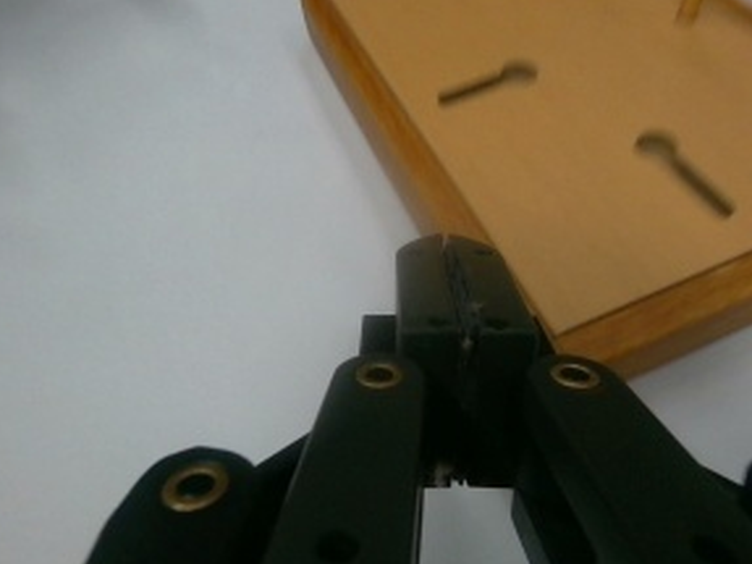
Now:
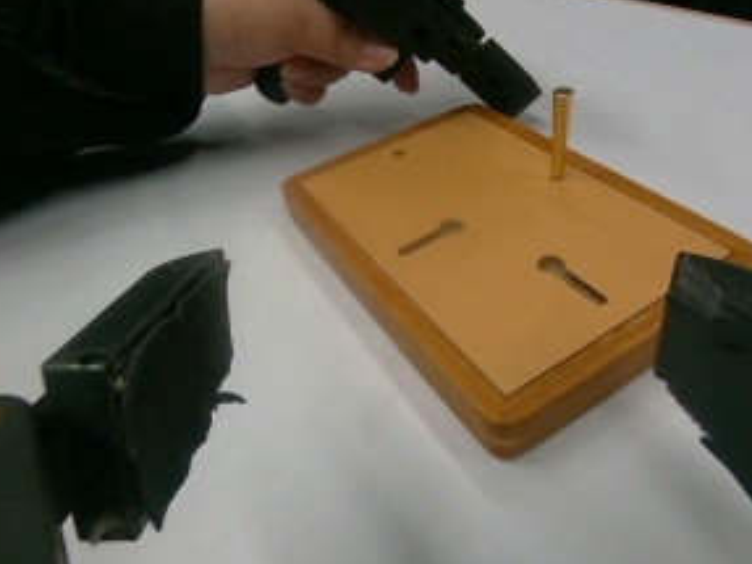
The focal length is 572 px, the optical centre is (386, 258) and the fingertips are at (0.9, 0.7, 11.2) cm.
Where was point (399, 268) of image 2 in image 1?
[436, 123]
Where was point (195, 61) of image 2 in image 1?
out of view
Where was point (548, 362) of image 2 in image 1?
[628, 293]
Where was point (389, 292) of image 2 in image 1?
[415, 154]
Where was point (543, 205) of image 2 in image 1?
[659, 57]
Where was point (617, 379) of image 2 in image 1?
[726, 326]
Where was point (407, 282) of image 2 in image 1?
[443, 143]
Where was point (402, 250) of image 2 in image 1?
[444, 98]
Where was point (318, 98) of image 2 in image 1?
out of view
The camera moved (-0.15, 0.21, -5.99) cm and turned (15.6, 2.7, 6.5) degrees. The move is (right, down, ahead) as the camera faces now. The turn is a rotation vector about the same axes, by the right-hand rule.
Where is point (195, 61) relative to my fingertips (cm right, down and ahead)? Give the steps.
Same point in image 1: out of view, so can't triangulate
Estimated depth: about 30.5 cm
Right of the camera = (x - centre x) * depth / focal length = (195 - 386) * 30.5 / 572 = -10.2 cm
Down from the camera = (y - centre y) * depth / focal length = (61 - 258) * 30.5 / 572 = -10.5 cm
From the fingertips = (right, down, depth) - fingertips = (-10.2, -10.5, 30.5) - (0.9, 0.7, 11.2) = (-11.1, -11.2, 19.3) cm
Would closing now pinch that exact spot? no
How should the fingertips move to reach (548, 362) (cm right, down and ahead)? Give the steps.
Same point in image 1: (628, 293)
Lens distortion: small
Without the rotation = (628, 293) rotated by (-15.6, -2.7, -6.5) degrees = (619, 426)
Parallax in x = 619 - 548 = 71 px
Pixels from centre = 619 - 386 = 233 px
Depth = (focal length * move right - pixels from centre * move ahead) / parallax = (572 * (-0.15) - 233 * (-5.99)) / 71 = (-85.8 - (-1395.67)) / 71 = 1309.87 / 71 = 18.4 cm
Right of the camera = (x - centre x) * depth / focal length = (548 - 386) * 18.4 / 572 = 5.2 cm
Down from the camera = (y - centre y) * depth / focal length = (362 - 258) * 18.4 / 572 = 3.3 cm
From the fingertips = (right, down, depth) - fingertips = (5.2, 3.3, 18.4) - (0.9, 0.7, 11.2) = (4.3, 2.6, 7.2) cm
Would closing now pinch that exact spot? no
